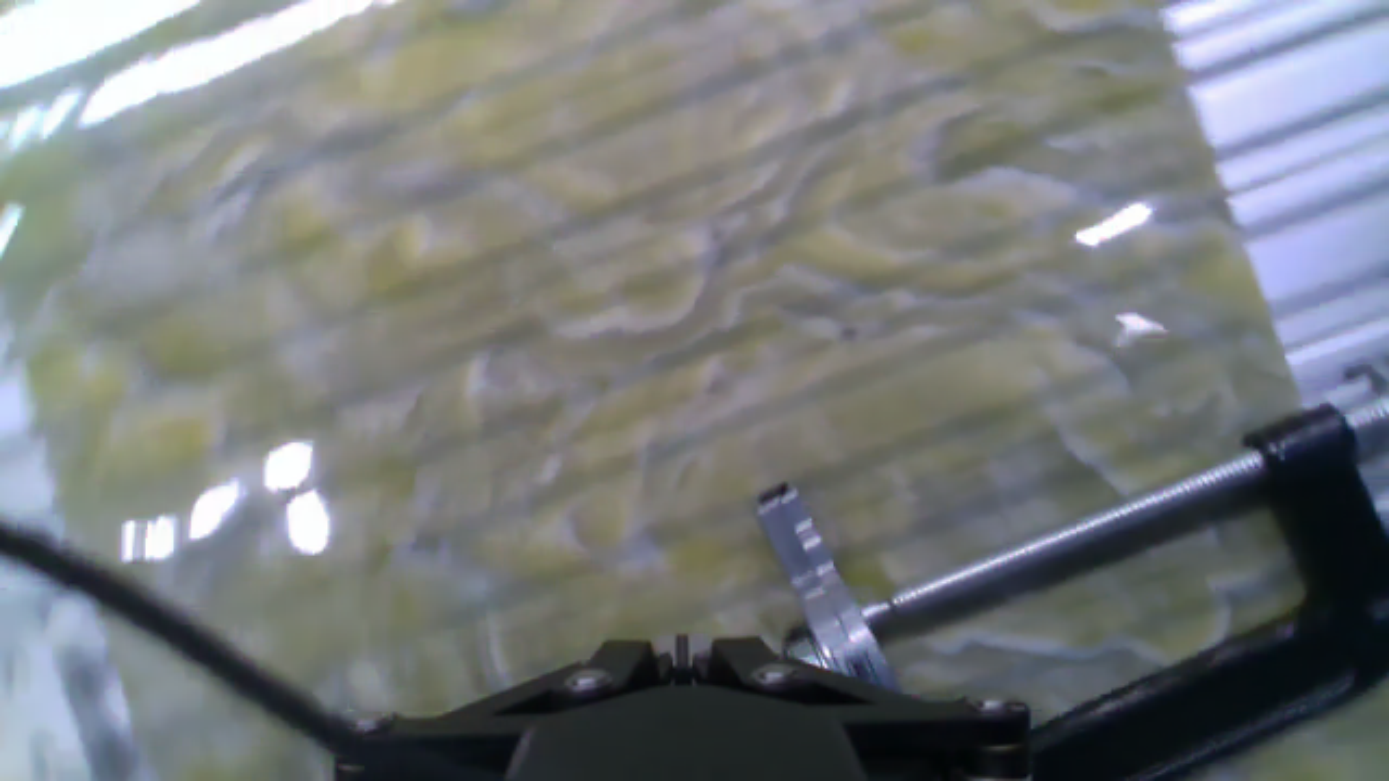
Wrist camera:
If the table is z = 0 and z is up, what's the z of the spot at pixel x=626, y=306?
0.0cm

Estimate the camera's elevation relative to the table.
48.6cm

